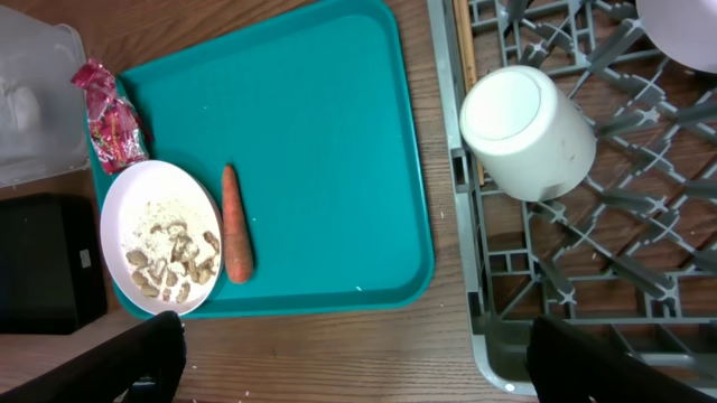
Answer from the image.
Question: Align with the bowl at x=158, y=199: left or right? Tell me briefly.
Answer: The bowl at x=158, y=199 lies to the gripper's left.

Question: Tell me whether the teal plastic tray at x=280, y=101 sits left of the fingers.
Answer: yep

Question: Measure how far the small orange carrot at x=238, y=247 is from the gripper's fingertips. Answer in a sentence.
Answer: The gap between the jaw tips and the small orange carrot at x=238, y=247 is about 31.8 cm.

Question: How far away along the pointing direction is the bowl at x=158, y=199 from the gripper fingertips? Answer in a sentence.
Answer: The fingertips would come level with the bowl at x=158, y=199 after a forward move of 32.3 cm.

Question: Along the direction of approach, how far does the teal plastic tray at x=280, y=101 lie ahead of the tips? Answer in a sentence.
Answer: The forward offset of the teal plastic tray at x=280, y=101 from the gripper's fingertips along the approach axis is 32.0 cm.

